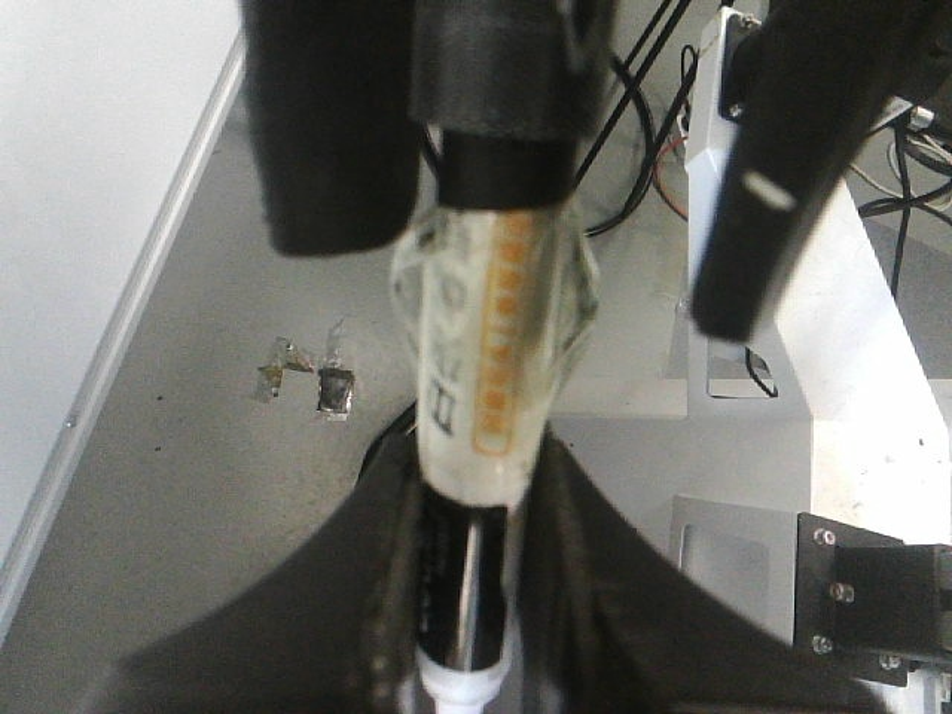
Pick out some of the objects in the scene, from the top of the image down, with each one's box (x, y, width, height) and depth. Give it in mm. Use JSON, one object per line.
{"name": "white metal frame", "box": [556, 9, 396, 631], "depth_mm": 519}
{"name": "black metal bracket", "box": [794, 513, 158, 173], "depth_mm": 341}

